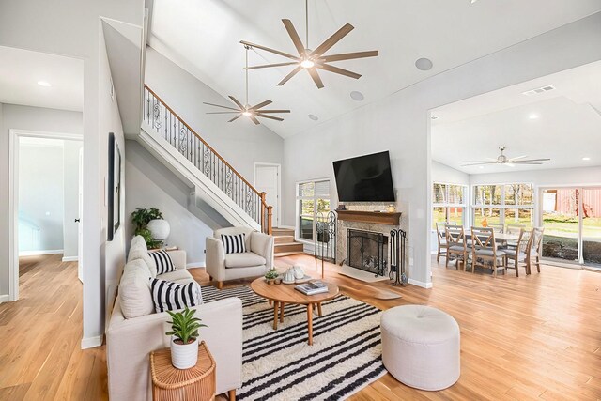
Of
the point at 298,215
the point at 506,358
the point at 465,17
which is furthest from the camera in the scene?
the point at 298,215

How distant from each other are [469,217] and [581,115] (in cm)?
489

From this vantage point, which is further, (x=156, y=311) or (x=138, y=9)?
(x=138, y=9)

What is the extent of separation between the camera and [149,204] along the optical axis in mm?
6328

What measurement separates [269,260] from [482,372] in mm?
3375

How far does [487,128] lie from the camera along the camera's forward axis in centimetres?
632

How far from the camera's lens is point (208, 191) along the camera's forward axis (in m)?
6.20

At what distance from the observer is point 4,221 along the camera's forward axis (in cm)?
389

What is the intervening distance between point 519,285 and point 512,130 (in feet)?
10.5

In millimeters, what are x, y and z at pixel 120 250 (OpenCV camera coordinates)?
(-2870, 794, 4676)

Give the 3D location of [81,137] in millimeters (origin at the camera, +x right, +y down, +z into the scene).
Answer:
(-3184, -914, 4254)

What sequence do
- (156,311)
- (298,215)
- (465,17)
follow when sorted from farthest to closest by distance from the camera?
1. (298,215)
2. (465,17)
3. (156,311)

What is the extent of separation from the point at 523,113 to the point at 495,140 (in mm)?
1358

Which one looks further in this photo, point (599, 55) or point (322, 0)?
point (322, 0)

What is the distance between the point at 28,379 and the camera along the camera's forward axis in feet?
7.56

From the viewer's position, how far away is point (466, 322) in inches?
139

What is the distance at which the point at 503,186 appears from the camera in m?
8.85

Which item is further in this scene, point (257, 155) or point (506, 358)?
point (257, 155)

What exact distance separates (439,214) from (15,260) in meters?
9.57

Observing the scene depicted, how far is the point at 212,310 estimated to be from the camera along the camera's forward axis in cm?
205

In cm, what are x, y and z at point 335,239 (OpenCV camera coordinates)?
(83, 92, 686)

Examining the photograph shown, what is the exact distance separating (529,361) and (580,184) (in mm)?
7013

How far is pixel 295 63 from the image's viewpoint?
11.1 ft
